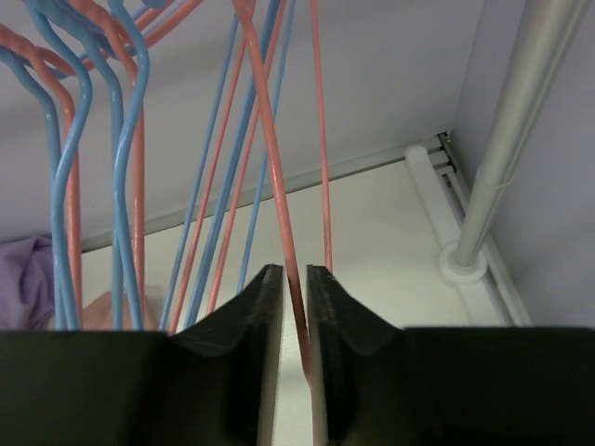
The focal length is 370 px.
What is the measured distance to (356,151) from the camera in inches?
22.65

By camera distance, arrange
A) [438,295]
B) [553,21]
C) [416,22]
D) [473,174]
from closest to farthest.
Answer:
[553,21]
[416,22]
[438,295]
[473,174]

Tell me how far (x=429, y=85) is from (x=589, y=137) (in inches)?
8.78

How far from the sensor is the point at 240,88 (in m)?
0.42

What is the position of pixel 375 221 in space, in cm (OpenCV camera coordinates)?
(11.8, 0.0, 53.5)

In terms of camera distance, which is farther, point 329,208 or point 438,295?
point 329,208

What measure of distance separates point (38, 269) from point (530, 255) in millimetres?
700

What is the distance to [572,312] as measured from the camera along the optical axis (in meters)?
0.39

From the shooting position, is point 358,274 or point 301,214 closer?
point 358,274

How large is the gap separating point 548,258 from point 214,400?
0.46 meters

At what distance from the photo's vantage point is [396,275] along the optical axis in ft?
1.63

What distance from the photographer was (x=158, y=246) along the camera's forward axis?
599mm

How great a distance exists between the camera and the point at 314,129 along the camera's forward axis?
0.51 meters

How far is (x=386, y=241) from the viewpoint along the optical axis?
0.52 meters

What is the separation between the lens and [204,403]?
0.04 m

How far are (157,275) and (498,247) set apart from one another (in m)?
0.51

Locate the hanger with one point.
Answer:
(275,187)

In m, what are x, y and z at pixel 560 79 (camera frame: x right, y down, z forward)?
(0.231, -0.123, 0.314)
